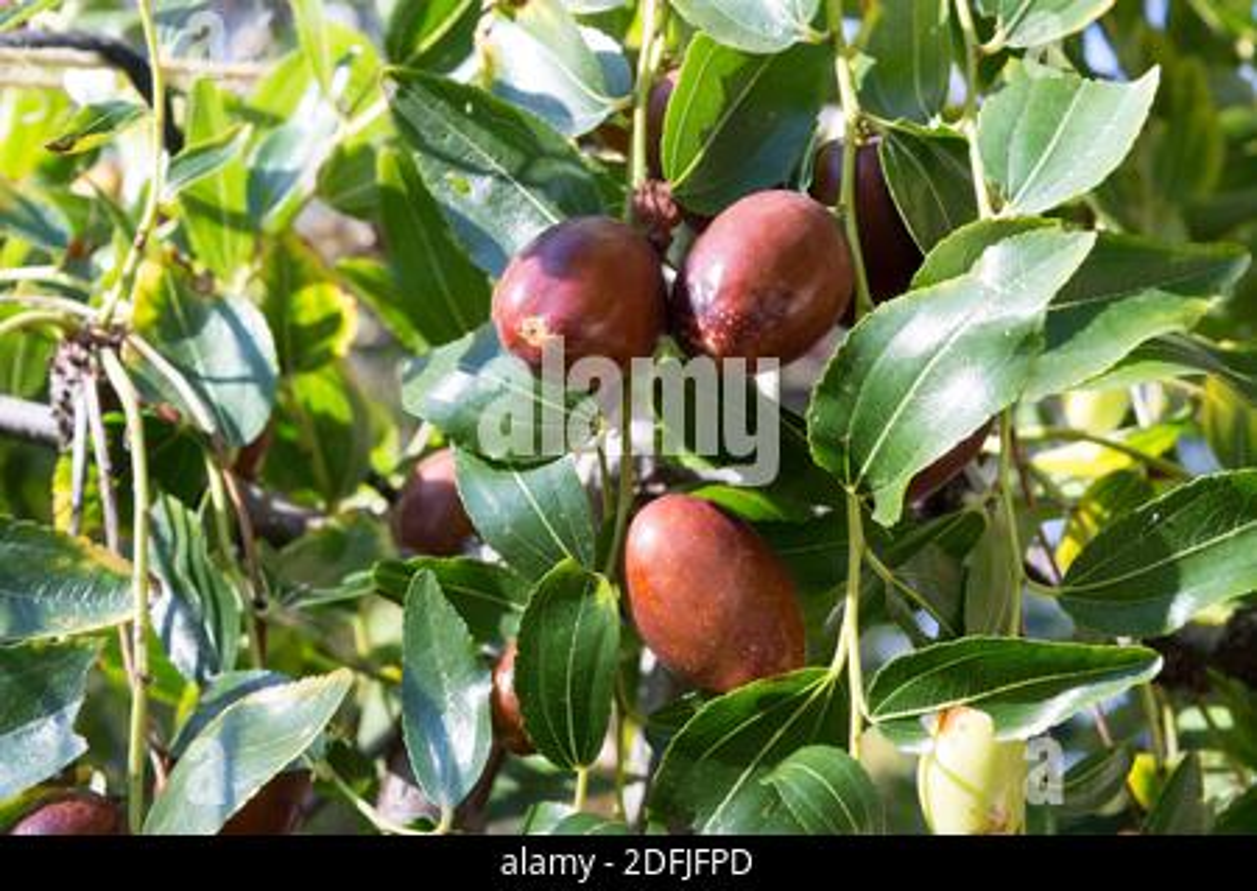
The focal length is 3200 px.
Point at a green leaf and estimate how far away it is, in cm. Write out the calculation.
Location: (937, 367)
Opposite edges: (831, 470), (1071, 233)
Size in the image = √((1071 − 831)² + (470 − 233)²) = 337 px
Real size ≈ 4.7 cm
Depth = focal length × real size ÷ size in the image = 3200 × 4.7 ÷ 337 = 44.6 cm
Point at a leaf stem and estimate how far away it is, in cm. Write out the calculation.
Location: (135, 590)
Opposite edges: (113, 350), (141, 825)
Size in the image = √((141 − 113)² + (825 − 350)²) = 476 px
Real size ≈ 7.1 cm
Depth = focal length × real size ÷ size in the image = 3200 × 7.1 ÷ 476 = 47.7 cm
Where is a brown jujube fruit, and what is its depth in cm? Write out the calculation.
Location: (710, 596)
Opposite edges: (643, 509), (772, 674)
Size in the image = √((772 − 643)² + (674 − 509)²) = 209 px
Real size ≈ 3.0 cm
Depth = focal length × real size ÷ size in the image = 3200 × 3.0 ÷ 209 = 45.9 cm
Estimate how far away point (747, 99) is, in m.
0.50
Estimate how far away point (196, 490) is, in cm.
56.7
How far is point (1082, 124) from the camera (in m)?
0.48
